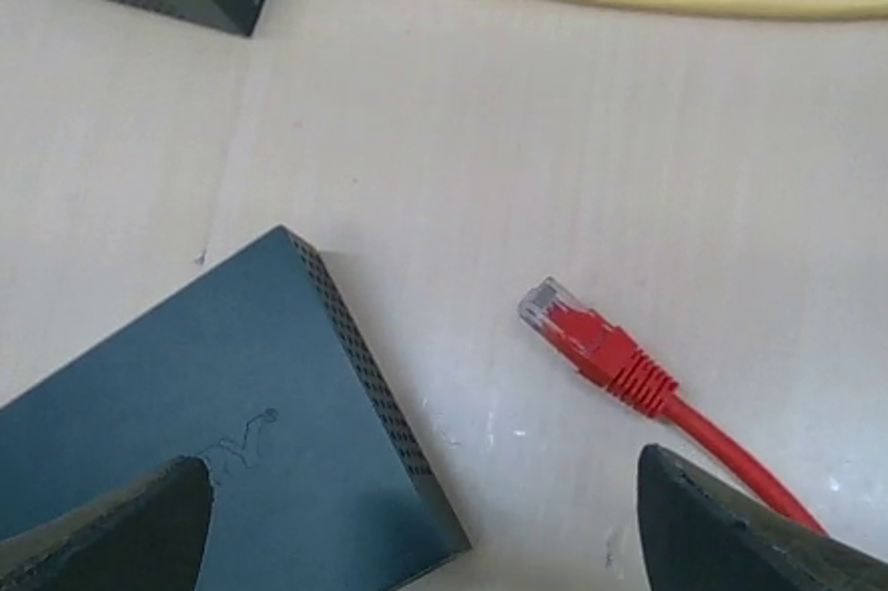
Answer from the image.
Operator: If I crop the image to keep only what lies left of the gripper, will the red plug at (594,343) still be in the crop?
(a) no
(b) yes
Robot: a
Operator: Relative to the red plug, does the gripper go away from or toward it when sliding slightly right in the camera's view?
(a) toward
(b) away from
Robot: a
